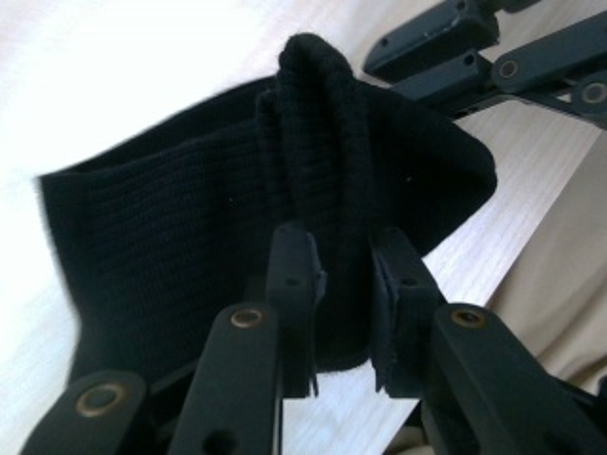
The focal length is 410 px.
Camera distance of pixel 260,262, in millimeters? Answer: 111 mm
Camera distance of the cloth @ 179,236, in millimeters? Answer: 102 mm
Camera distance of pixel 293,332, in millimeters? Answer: 75 mm
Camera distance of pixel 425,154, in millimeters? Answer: 115 mm
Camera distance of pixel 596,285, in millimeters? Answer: 267 mm
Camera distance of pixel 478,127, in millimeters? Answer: 171 mm
